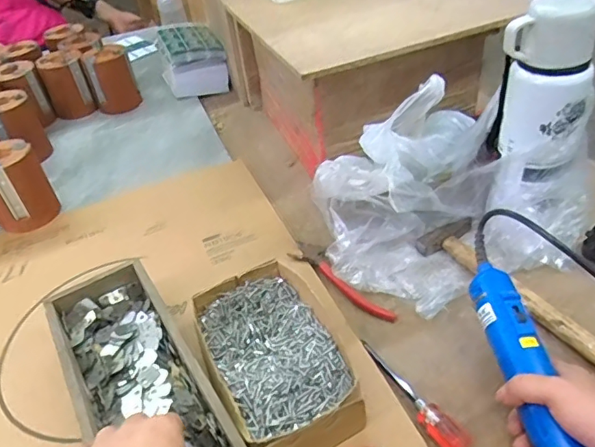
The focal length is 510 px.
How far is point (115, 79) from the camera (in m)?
0.887
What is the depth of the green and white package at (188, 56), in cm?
97.2
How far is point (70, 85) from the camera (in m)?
0.894
